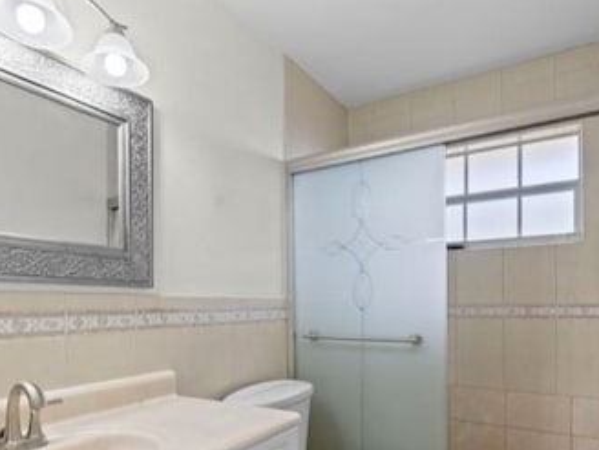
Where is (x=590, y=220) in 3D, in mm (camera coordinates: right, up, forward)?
(1391, 5, 2256)

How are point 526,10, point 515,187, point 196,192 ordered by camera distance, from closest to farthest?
point 196,192 < point 526,10 < point 515,187

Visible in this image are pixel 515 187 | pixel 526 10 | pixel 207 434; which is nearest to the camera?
pixel 207 434

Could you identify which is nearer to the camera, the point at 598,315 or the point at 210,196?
the point at 210,196

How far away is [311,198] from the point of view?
2.28 meters

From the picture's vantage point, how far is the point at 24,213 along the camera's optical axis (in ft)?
3.89

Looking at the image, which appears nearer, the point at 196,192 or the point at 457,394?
the point at 196,192

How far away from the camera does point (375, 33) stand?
2.26 meters

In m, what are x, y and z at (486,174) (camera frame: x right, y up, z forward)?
(1.04, 0.26, 2.64)

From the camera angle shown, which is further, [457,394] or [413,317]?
[457,394]

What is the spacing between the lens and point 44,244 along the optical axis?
1.20 m

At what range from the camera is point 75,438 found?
1021mm

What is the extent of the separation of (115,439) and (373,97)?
244 centimetres

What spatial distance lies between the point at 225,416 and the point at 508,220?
1.95 meters

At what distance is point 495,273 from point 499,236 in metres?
0.20

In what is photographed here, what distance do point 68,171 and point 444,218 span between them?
1421 millimetres

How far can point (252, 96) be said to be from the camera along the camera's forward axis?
2.15m

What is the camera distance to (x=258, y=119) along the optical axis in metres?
2.17

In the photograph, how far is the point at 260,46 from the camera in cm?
225

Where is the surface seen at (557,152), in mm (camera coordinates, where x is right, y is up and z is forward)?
(1314, 348, 2443)

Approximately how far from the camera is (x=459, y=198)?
2.69 metres

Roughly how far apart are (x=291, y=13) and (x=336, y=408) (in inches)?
70.3

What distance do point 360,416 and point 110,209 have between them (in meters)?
1.40
